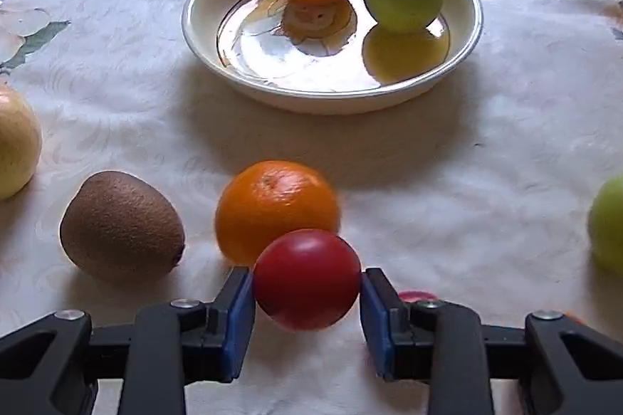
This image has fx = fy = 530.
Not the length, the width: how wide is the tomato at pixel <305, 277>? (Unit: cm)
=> 2.7 centimetres
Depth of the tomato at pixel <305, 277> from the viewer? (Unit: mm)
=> 130 millimetres
